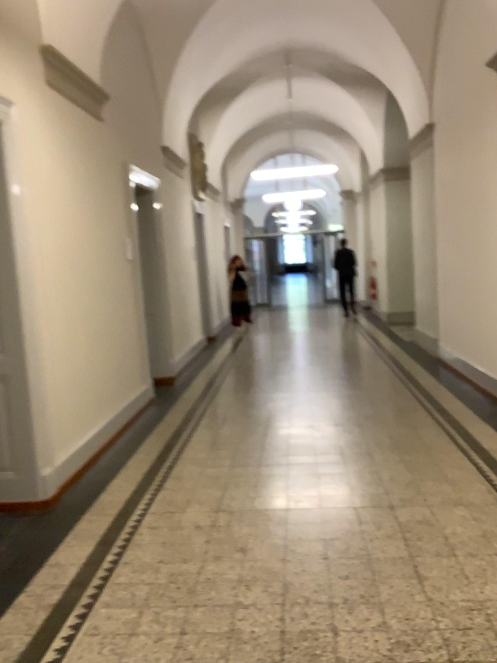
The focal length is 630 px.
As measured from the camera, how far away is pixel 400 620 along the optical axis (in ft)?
8.22

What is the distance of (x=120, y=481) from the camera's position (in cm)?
426

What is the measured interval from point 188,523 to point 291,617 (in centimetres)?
110

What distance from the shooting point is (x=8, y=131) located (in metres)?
3.72

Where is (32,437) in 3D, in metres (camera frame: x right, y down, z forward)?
(-1.35, 0.66, 3.94)

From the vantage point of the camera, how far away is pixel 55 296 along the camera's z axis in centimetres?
443

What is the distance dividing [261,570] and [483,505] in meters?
1.39

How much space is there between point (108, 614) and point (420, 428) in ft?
10.1

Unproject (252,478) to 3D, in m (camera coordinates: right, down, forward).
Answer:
(0.03, 0.97, 4.18)

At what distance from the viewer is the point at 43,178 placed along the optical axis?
4321 mm

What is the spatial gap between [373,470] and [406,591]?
1511mm

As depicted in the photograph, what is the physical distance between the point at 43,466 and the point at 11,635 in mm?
1554

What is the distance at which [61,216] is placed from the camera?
457cm

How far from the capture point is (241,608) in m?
2.64

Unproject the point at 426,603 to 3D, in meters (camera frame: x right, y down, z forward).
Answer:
(0.73, 1.12, 2.62)

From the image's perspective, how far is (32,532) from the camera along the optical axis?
11.7ft

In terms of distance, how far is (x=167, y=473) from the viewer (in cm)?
438
